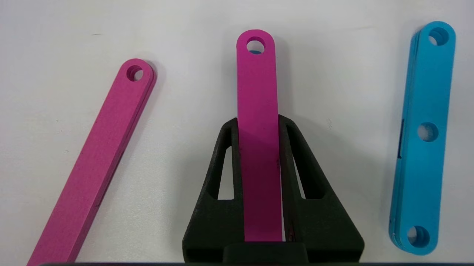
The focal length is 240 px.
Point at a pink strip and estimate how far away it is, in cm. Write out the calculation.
Location: (257, 110)
Edge pixels: (239, 136), (278, 135)
Size in pixels = sqrt((278 - 239)^2 + (136 - 135)^2) = 39 px
Real size: about 1.9 cm
Depth = focal length * real size / size in pixels = 240 * 1.9 / 39 = 11.7 cm
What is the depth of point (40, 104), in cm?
13.5
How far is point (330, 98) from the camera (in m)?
0.129
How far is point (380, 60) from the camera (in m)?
0.130
